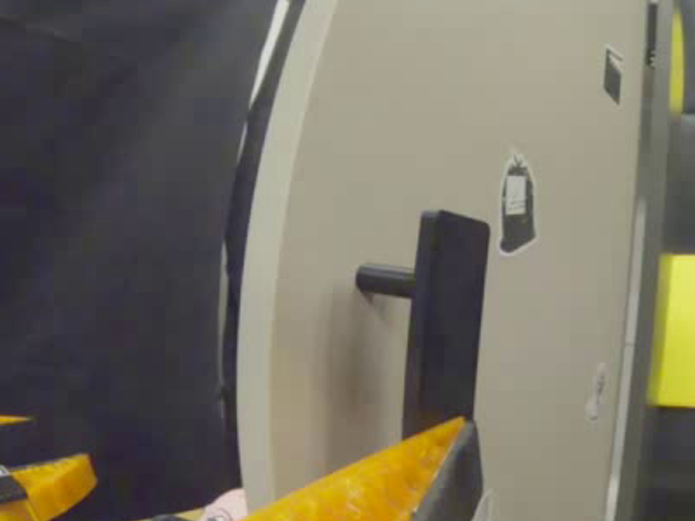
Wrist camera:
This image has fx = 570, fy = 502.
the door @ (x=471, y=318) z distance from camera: 176mm
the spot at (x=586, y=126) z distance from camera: 307mm
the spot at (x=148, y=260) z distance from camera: 1057mm
